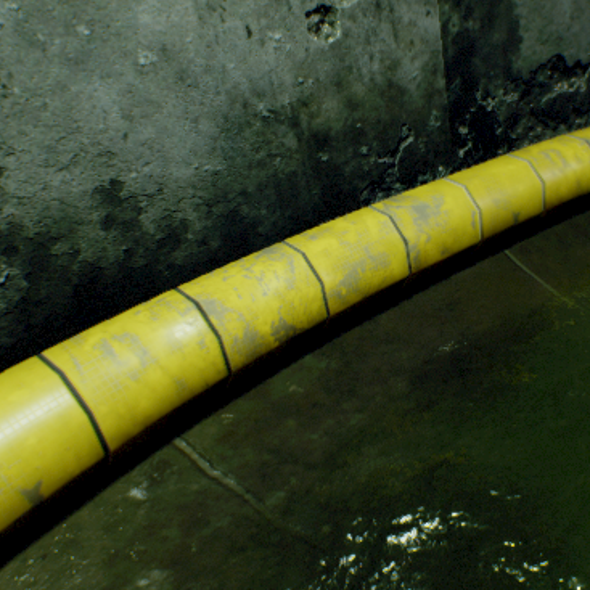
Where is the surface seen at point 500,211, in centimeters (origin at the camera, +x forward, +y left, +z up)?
(249, -106, 43)

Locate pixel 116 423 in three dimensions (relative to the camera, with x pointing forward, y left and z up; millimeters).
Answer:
(1686, 532, -390)

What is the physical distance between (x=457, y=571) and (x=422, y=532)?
16cm

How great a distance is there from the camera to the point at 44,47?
174cm

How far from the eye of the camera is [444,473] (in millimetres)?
1814

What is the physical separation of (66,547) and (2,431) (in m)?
0.43

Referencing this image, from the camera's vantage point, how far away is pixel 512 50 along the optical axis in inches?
111

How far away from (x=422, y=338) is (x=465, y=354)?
0.69 feet

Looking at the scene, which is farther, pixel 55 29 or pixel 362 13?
pixel 362 13

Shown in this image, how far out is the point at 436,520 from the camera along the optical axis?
167 cm

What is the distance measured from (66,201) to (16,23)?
1.84 ft

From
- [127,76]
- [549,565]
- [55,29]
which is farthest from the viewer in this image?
[127,76]

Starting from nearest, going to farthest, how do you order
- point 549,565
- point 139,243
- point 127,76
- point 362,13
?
point 549,565 → point 127,76 → point 139,243 → point 362,13

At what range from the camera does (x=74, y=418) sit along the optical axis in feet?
5.26

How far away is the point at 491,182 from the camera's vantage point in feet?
8.21

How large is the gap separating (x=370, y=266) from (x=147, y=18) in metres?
1.26

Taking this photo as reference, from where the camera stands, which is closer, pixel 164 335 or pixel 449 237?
pixel 164 335

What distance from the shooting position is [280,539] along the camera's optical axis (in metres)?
1.71

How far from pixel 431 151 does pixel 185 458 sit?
2.00 metres

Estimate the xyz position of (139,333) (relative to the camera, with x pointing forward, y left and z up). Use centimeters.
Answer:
(178, 50, -12)

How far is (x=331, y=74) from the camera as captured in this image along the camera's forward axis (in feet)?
7.77

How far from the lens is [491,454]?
1.84m

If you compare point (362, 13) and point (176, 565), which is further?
point (362, 13)
